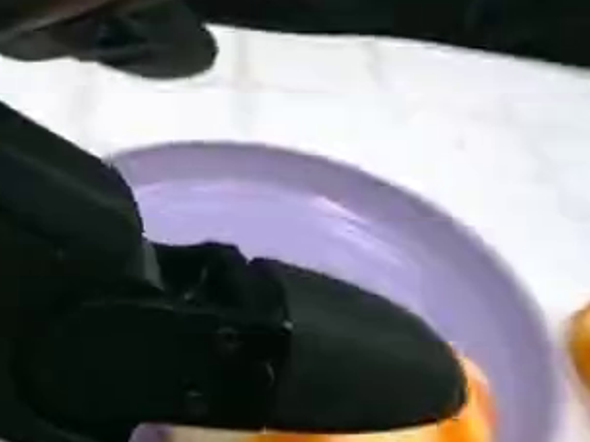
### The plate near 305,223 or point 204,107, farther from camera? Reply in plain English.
Ranking the plate near 305,223 and point 204,107 by depth, the farther comes out as point 204,107.

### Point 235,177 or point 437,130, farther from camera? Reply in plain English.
Ranking point 235,177 and point 437,130 by depth, the farther comes out as point 437,130.

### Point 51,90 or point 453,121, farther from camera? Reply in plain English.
Ranking point 51,90 and point 453,121 by depth, the farther comes out as point 453,121.

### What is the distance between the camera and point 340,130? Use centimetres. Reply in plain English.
In this image, the depth of point 340,130 is roughly 44 centimetres.

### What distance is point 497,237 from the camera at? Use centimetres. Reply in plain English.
As far as I can tell, point 497,237 is 38 centimetres from the camera.

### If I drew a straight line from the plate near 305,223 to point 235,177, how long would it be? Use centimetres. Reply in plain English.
The distance of the plate near 305,223 from point 235,177 is about 4 centimetres.

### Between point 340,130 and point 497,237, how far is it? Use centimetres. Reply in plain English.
The real-world distance between point 497,237 and point 340,130 is approximately 11 centimetres.

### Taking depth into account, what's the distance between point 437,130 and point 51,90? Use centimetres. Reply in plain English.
The actual distance between point 437,130 and point 51,90 is close to 23 centimetres.

